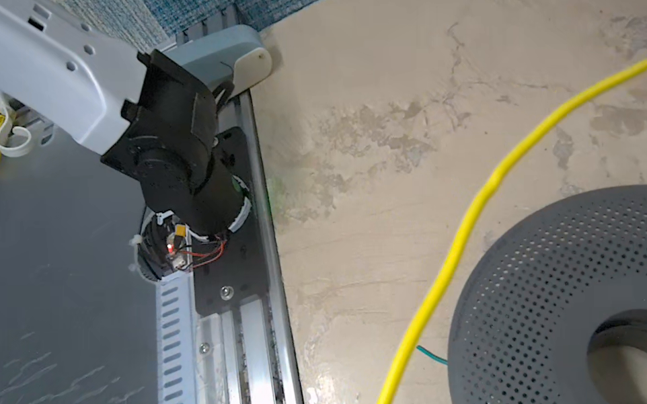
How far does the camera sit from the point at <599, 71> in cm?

39.3 cm

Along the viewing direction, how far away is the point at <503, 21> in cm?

46.4 cm

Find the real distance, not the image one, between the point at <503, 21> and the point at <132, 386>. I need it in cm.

47.6 cm

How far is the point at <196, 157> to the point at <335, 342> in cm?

17.2 cm

